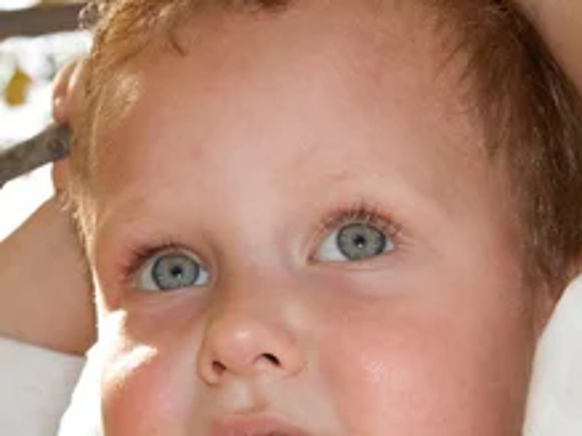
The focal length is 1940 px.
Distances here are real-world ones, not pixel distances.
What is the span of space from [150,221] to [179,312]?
56 mm

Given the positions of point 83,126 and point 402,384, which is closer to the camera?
point 402,384

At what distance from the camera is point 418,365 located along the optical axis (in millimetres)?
1082

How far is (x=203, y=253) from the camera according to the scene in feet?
3.73

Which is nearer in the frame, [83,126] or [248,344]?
[248,344]

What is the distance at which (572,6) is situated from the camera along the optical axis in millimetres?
1130

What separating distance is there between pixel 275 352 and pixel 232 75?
0.59ft

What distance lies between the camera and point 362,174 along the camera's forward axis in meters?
1.10

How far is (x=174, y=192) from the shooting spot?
3.72 ft

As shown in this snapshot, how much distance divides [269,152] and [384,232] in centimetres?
8

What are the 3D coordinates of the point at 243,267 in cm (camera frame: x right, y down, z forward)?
(-3, 3, 111)

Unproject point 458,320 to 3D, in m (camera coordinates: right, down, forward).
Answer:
(0.10, 0.06, 1.11)

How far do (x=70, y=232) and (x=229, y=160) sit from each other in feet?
1.45

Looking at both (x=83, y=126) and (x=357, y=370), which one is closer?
(x=357, y=370)

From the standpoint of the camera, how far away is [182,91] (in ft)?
3.80

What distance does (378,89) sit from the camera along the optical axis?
1.13 meters

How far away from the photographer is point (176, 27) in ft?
3.96

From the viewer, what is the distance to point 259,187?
3.63ft

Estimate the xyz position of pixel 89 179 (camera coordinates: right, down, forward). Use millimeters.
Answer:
(-131, -25, 1264)

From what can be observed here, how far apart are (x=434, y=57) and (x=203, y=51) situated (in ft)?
0.46

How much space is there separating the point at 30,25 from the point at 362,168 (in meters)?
0.53
